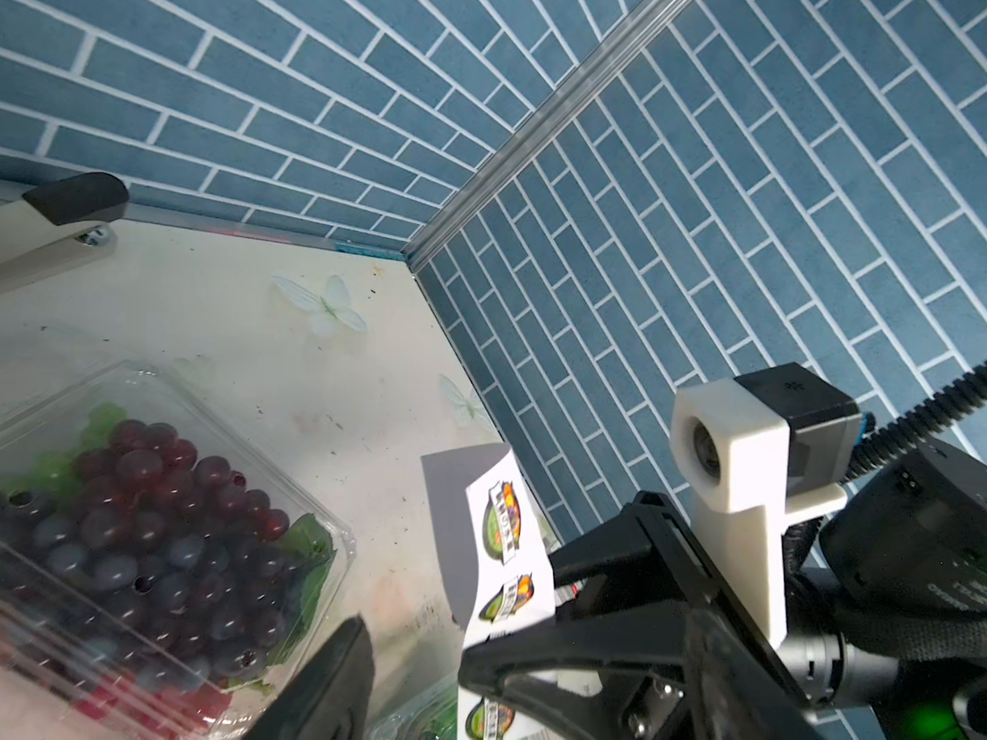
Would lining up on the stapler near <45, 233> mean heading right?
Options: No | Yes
No
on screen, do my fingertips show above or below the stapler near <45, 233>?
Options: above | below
below
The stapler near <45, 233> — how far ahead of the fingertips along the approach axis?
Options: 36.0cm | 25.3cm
25.3cm
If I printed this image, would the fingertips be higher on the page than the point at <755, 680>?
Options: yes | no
yes
